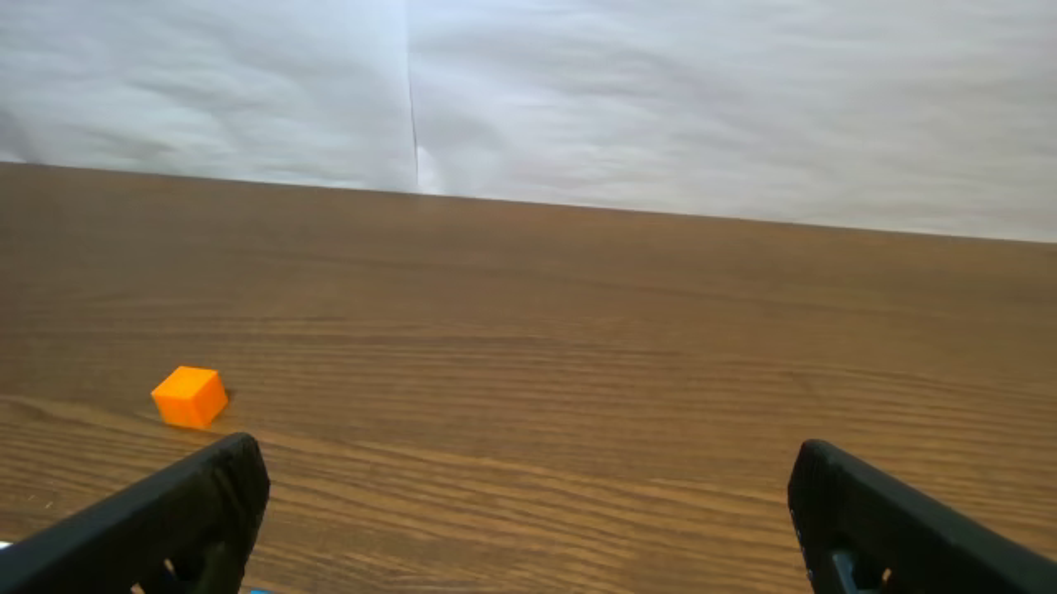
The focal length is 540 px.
What would you say the width of the orange cube is in centimetres? No need to be exact. Just about 4 cm.
